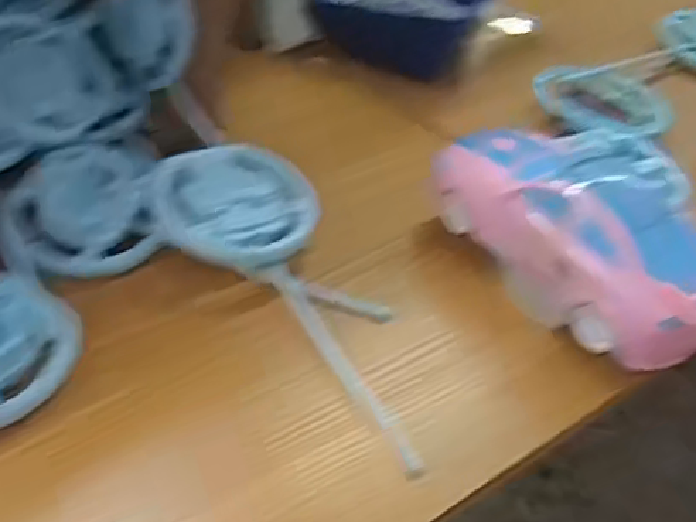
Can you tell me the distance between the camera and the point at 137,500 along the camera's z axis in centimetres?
43.6

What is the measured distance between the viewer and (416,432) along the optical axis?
1.661 ft

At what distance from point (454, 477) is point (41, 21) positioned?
0.42 m

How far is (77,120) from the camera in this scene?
55.8 centimetres

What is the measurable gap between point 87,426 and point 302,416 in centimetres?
11.5

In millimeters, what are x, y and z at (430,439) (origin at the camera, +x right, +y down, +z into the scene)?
(48, 104, 506)

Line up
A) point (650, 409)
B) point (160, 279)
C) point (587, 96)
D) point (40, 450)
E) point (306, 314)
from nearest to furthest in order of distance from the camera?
point (40, 450), point (306, 314), point (160, 279), point (587, 96), point (650, 409)

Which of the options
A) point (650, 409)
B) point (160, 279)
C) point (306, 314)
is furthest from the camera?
point (650, 409)

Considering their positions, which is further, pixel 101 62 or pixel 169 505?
pixel 101 62

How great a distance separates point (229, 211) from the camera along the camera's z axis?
52.2 cm

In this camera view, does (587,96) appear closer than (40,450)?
No

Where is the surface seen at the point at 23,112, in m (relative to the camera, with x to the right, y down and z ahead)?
(-0.216, -0.098, 0.533)

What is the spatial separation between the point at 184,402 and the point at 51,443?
73 mm

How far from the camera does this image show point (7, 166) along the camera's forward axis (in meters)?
0.53

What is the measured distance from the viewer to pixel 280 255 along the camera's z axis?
519 millimetres

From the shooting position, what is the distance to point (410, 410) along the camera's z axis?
51.2cm

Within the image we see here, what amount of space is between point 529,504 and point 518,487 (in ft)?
0.09

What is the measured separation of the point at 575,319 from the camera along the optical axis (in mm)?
480

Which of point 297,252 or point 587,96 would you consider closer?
point 297,252

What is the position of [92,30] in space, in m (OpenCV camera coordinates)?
(-0.191, -0.172, 0.598)

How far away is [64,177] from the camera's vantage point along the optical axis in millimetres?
537

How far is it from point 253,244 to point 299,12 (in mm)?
289

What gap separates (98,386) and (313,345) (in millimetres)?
122
